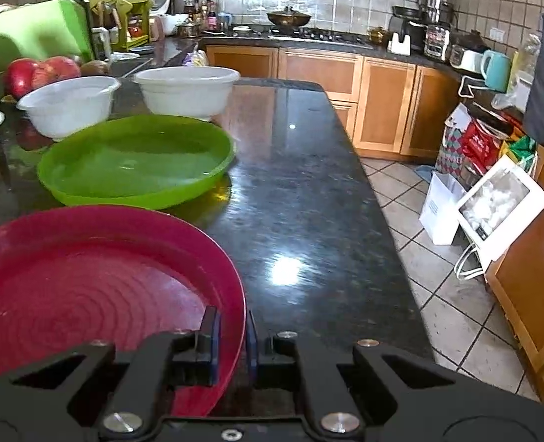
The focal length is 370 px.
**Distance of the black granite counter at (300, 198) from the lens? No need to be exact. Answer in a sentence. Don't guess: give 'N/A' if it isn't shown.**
The distance between the camera and the black granite counter at (300, 198) comes out to 1 foot.

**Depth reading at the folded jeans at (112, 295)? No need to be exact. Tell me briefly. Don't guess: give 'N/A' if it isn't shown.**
N/A

